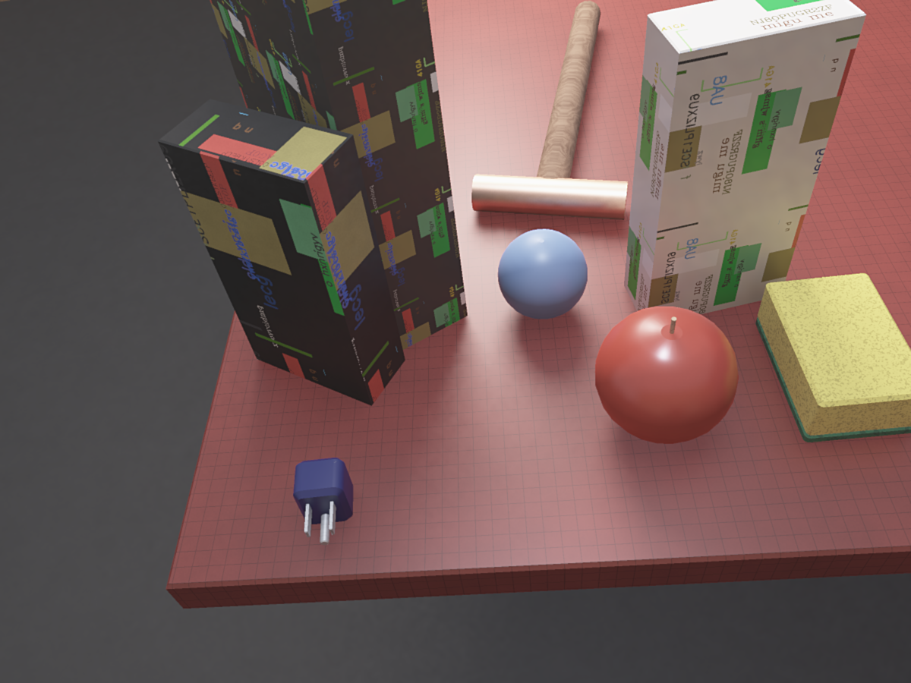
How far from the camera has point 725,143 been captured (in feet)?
1.307

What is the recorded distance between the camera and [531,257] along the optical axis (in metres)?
0.469

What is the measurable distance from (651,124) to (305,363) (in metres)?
0.243

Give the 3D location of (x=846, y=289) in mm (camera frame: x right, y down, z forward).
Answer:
(226, -30, 451)

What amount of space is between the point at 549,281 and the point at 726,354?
11.4 centimetres

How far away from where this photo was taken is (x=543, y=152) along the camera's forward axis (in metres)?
0.593

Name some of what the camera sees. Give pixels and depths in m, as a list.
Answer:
- sponge (837, 357): 0.419 m

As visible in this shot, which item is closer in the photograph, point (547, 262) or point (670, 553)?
point (670, 553)

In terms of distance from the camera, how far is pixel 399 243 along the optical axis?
0.441 meters

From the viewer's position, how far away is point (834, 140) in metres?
0.599

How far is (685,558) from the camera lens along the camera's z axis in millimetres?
392

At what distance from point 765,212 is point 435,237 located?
0.188 meters

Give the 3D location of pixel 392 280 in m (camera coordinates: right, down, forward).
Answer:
(-0.037, -0.036, 0.457)

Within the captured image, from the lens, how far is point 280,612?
1334mm

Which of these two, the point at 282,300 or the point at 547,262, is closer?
the point at 282,300

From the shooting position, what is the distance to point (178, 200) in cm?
214.3

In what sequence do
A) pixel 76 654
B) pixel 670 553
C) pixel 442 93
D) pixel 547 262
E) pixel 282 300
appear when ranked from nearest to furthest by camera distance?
pixel 670 553
pixel 282 300
pixel 547 262
pixel 442 93
pixel 76 654

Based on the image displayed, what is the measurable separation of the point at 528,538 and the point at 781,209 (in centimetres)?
23.3
